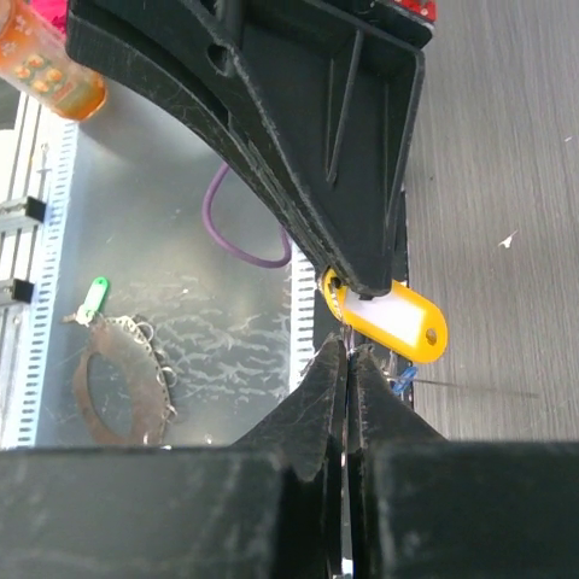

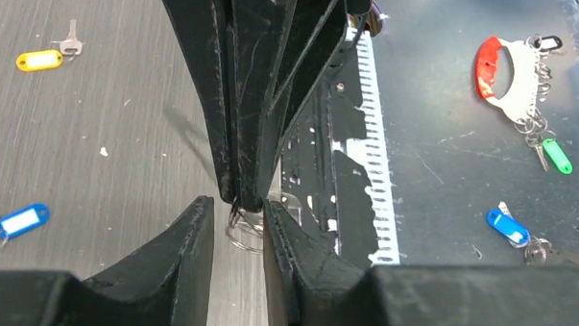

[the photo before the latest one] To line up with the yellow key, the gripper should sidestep right.
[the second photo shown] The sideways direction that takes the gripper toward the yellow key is left.
